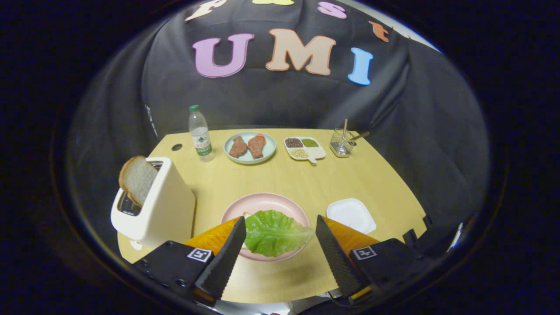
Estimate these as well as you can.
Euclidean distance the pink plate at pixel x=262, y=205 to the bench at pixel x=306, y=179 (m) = 0.185
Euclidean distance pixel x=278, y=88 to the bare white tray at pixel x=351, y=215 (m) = 0.735
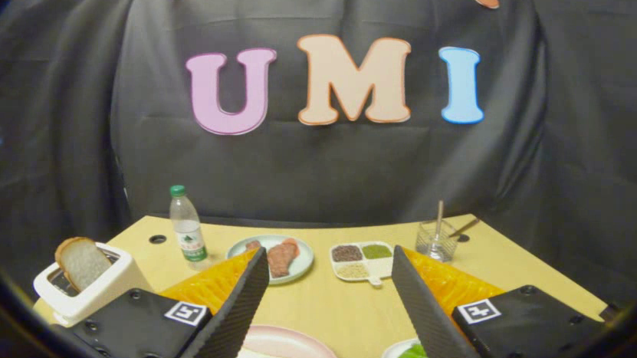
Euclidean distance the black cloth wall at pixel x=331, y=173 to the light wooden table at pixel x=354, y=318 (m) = 0.535
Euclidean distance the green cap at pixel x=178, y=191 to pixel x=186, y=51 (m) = 0.603
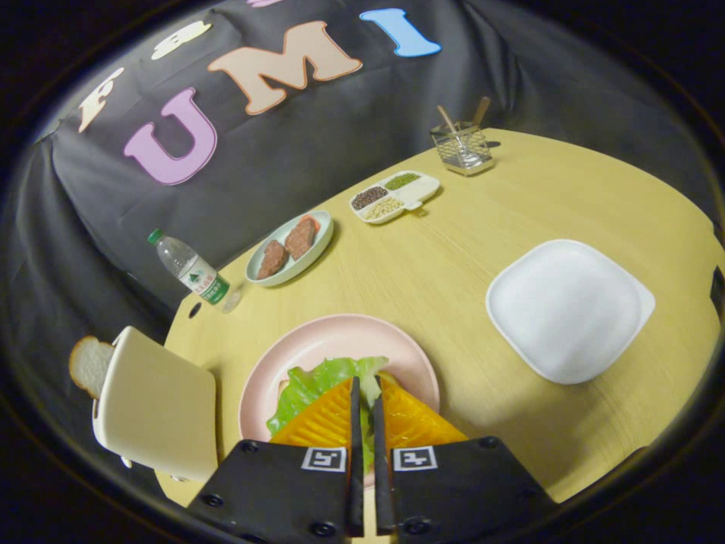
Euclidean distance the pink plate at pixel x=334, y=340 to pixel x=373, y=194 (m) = 0.362
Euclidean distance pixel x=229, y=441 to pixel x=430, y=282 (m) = 0.343
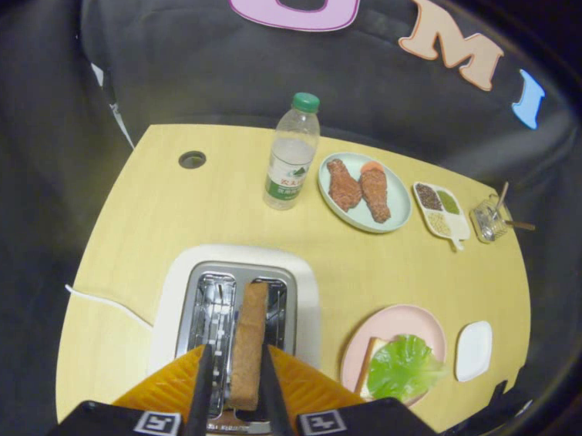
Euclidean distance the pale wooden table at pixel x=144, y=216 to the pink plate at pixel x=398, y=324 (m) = 0.487
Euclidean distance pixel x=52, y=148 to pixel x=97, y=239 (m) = 0.304
